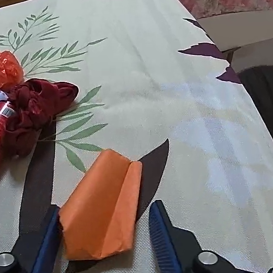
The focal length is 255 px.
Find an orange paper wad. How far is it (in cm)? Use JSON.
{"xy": [102, 205], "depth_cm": 11.5}
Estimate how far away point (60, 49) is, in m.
0.228
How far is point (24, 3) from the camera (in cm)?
34.2
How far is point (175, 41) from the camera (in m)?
0.221
